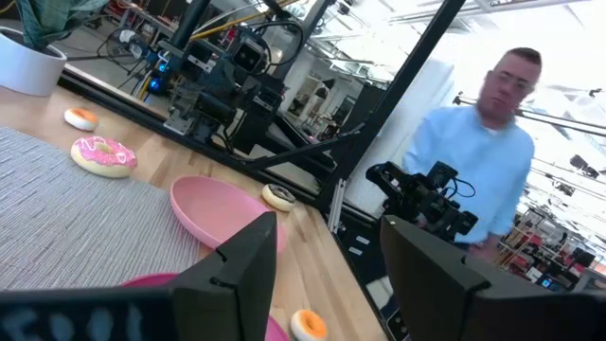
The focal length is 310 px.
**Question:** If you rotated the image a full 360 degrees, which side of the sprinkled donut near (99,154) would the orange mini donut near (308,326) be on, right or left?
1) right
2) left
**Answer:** 1

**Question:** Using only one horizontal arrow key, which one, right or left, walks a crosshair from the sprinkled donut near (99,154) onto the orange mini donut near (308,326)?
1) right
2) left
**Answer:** 1

